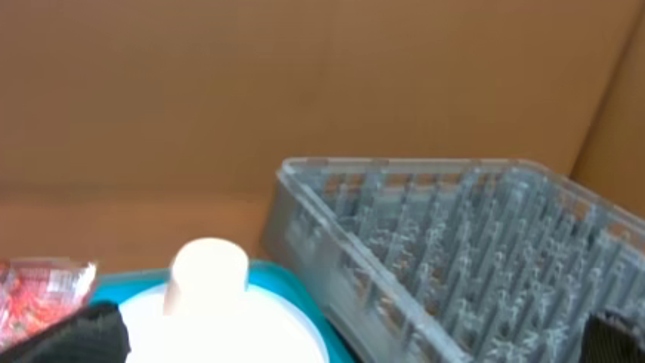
Q1. What's the 3D distance the point at (280, 288) to the point at (556, 245) in centimeters?
A1. Measured in 3D, the distance from the point at (280, 288) to the point at (556, 245) is 41.9 cm.

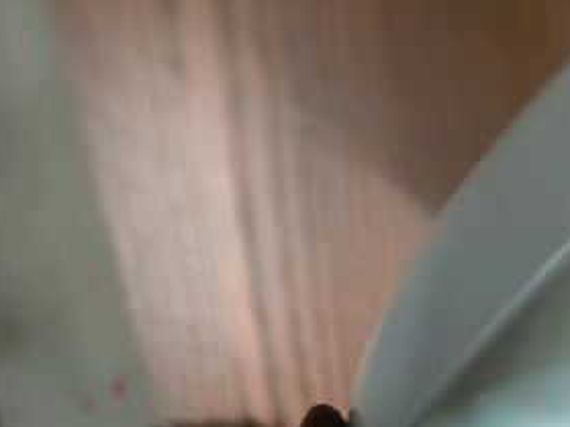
Q2. What's the 3D distance the point at (166, 391) to the point at (203, 54) in centimeters?
A2. Measured in 3D, the distance from the point at (166, 391) to the point at (203, 54) is 16.7 cm.

